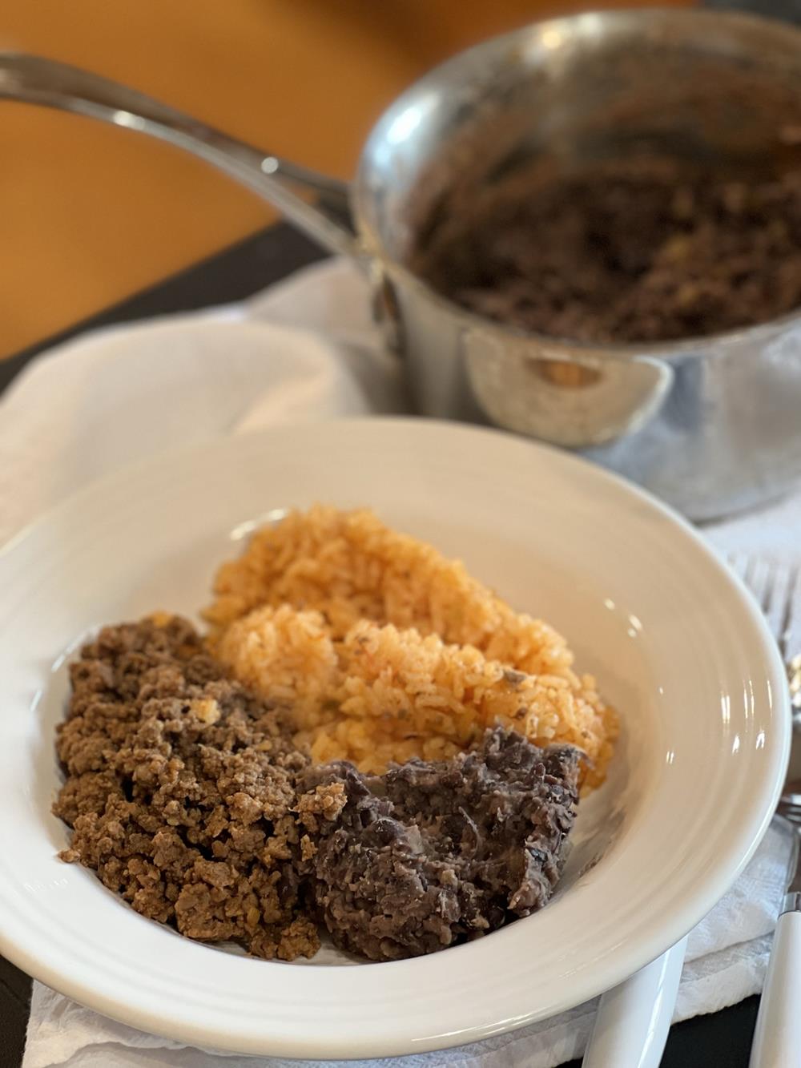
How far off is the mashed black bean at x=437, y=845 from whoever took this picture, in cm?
54.5 centimeters
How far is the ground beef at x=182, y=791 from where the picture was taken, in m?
0.551 meters
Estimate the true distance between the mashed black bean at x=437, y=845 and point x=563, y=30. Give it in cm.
40.0 centimeters
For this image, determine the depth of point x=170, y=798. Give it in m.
0.551 meters
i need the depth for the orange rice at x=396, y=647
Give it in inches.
23.3 inches
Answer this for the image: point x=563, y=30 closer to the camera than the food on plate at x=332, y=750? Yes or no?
no
